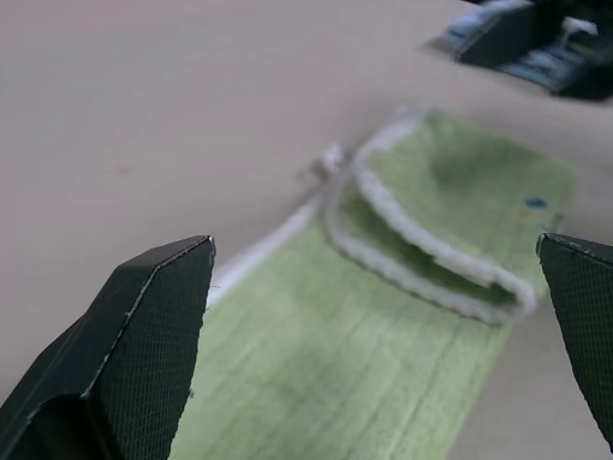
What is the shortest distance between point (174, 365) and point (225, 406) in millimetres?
78

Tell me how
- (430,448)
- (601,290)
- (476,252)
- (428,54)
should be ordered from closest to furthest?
1. (601,290)
2. (430,448)
3. (476,252)
4. (428,54)

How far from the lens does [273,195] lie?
0.817ft

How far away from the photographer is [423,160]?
0.271 meters

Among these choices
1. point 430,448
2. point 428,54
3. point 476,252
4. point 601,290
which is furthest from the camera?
point 428,54

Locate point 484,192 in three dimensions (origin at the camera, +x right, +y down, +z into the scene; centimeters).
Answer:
(9.9, -2.1, 25.8)

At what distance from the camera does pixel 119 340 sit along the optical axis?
0.065 metres

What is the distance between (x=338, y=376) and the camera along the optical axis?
16.5 centimetres

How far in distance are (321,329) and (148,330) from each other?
11.3 centimetres

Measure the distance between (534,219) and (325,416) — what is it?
16.2 centimetres

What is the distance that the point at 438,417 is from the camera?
0.522 ft

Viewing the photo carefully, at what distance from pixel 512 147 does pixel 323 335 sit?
20.5cm

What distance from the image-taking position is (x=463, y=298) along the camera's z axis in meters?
0.197

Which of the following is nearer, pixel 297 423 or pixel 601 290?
pixel 601 290

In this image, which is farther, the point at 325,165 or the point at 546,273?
the point at 325,165

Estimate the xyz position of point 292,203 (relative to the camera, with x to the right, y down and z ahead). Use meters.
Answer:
(-0.007, -0.014, 0.244)

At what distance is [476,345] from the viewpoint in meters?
0.183

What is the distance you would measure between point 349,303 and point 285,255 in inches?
1.47

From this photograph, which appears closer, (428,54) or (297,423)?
(297,423)

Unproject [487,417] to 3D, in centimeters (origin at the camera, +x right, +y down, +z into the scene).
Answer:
(6.2, 6.4, 16.1)

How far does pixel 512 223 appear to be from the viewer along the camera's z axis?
0.241 meters

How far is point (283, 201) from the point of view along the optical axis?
24.5 cm

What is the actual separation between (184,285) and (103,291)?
0.054 ft
